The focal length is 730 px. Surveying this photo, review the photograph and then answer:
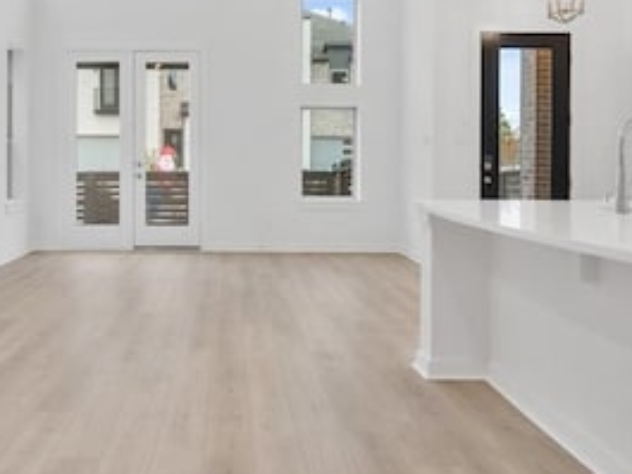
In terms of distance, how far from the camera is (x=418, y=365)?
12.3 ft

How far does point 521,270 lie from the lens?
3320mm

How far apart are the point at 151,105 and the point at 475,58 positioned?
137 inches

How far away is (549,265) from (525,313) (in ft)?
1.12

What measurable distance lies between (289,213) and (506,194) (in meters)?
2.30

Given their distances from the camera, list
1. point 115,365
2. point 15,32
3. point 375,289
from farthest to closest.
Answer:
point 15,32 > point 375,289 > point 115,365

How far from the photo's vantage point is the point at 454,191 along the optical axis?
24.1 feet

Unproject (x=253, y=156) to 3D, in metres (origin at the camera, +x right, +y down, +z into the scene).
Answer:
(-0.72, -0.92, 8.18)

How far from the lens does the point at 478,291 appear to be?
366 cm

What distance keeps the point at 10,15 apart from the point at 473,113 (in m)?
4.75

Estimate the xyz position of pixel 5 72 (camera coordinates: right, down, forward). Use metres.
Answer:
(-3.14, -1.67, 6.98)

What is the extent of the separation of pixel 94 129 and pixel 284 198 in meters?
2.30

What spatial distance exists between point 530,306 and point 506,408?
437 millimetres

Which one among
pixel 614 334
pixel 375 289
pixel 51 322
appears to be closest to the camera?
pixel 614 334

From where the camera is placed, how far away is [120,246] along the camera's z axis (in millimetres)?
8093

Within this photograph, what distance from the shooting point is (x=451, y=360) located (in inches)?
144

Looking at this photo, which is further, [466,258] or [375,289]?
[375,289]

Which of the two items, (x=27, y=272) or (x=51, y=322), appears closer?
(x=51, y=322)

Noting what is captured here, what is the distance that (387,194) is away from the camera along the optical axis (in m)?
8.44

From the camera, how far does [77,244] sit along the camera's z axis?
8.05 metres

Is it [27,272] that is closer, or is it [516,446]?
[516,446]

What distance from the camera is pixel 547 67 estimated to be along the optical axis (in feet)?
24.6

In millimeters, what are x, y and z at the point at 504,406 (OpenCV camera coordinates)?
(767, 698, 3287)
